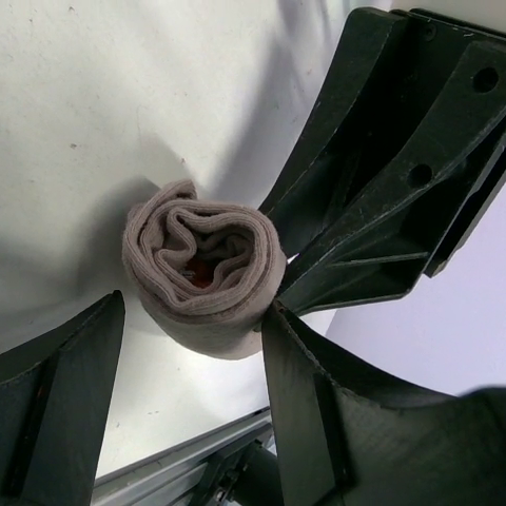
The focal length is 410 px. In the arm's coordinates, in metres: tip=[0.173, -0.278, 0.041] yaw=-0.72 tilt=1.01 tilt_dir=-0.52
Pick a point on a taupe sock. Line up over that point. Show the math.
Taupe sock: pixel (205, 263)
Going straight down, the gripper lands at: (122, 270)
Error right in the picture ≈ 0.002 m
Error up in the picture ≈ 0.020 m
Picture right, in the arm's axes = (cos(yaw), sin(yaw)) = (cos(-0.72), sin(-0.72)) = (0.752, -0.659)
Picture up, in the arm's axes = (-sin(yaw), cos(yaw)) = (0.659, 0.752)
Move = error right × picture right + error up × picture up = 0.002 × (0.752, -0.659) + 0.020 × (0.659, 0.752) = (0.015, 0.014) m
New position = tip + move = (0.173, -0.278) + (0.015, 0.014) = (0.188, -0.264) m
Length of the move = √(0.015² + 0.014²) = 0.021 m
Lined up before moving (within 0.02 m)? 0.021 ≥ 0.02, so no
